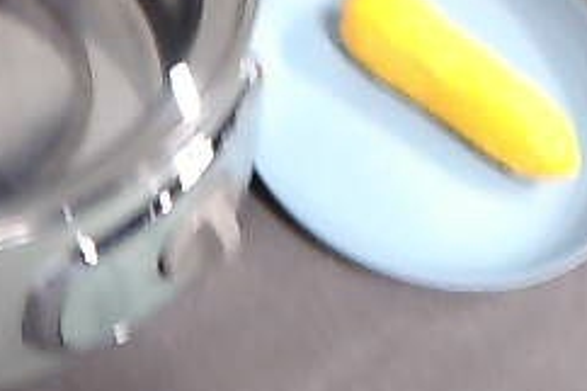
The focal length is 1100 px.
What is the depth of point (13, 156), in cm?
43.2
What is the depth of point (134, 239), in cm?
33.9
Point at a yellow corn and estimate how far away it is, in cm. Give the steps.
Position in the image: (396, 32)
Opposite edges: (435, 118), (491, 48)
Apparent span = √((491 − 435)² + (118 − 48)²) = 90 px
Actual span ≈ 4.1 cm
Distance = focal length × actual span ÷ apparent span = 1100 × 4.1 ÷ 90 = 50.1 cm
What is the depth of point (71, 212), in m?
0.32
